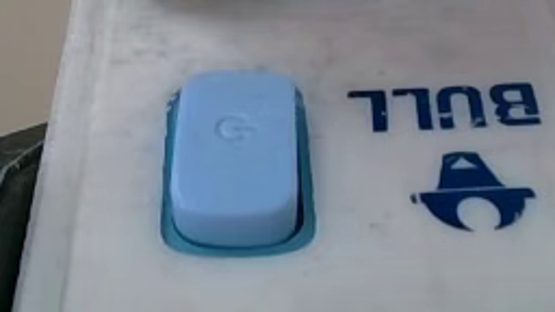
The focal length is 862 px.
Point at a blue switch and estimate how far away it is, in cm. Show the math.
Position in the image: (231, 163)
Endpoints: (165, 161), (306, 161)
Size in the image = 306 − 165 = 141 px
Actual size ≈ 1.2 cm
Distance from the camera = focal length × actual size ÷ size in the image = 862 × 1.2 ÷ 141 = 7.3 cm
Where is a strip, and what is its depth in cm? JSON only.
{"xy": [365, 200], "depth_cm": 7.4}
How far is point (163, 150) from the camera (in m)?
0.078
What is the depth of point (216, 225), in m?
0.070
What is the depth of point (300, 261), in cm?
7.0
